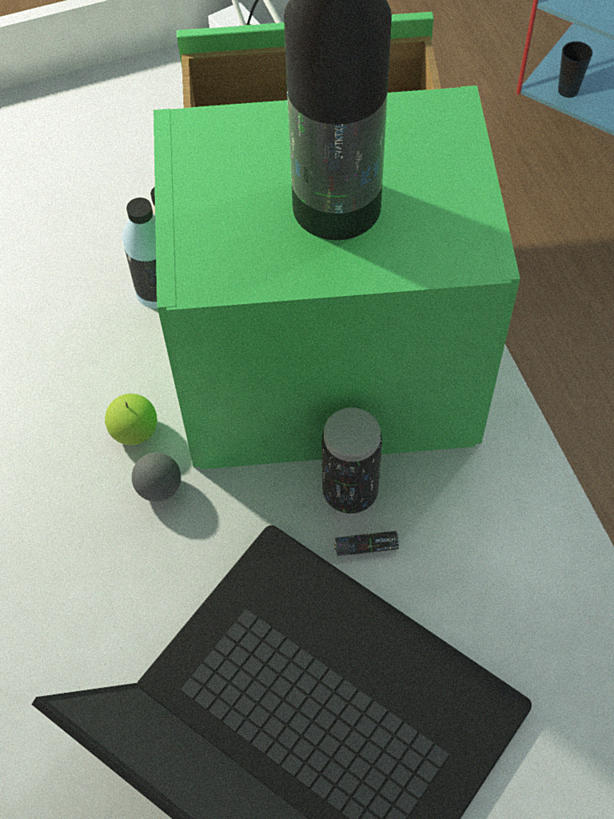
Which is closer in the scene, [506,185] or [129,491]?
[129,491]

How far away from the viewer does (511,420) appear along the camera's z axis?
1.37 m

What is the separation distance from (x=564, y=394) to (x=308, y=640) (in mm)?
1099

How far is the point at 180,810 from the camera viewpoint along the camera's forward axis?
0.95 m

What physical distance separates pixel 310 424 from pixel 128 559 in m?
0.26

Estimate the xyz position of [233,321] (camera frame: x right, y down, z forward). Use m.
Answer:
(-0.071, -0.085, 1.089)

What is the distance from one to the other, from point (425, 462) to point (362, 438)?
0.549 ft

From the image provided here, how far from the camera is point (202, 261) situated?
1.09 meters

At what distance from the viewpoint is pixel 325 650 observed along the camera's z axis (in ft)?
3.98

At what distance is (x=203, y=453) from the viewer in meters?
1.31

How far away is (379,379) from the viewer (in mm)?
1202

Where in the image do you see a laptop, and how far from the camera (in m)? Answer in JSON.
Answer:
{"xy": [299, 705], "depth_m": 1.184}

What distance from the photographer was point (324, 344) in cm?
113.6

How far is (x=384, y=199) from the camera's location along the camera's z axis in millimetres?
1128

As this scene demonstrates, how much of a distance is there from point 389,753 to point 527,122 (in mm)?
1733

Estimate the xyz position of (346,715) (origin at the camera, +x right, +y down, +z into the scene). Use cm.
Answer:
(4.1, 31.7, 117.7)

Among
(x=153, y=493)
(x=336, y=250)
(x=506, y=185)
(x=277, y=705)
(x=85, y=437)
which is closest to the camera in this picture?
(x=336, y=250)

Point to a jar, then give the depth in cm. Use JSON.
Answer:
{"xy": [351, 460], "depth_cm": 119.6}

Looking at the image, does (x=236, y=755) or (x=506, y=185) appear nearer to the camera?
(x=236, y=755)
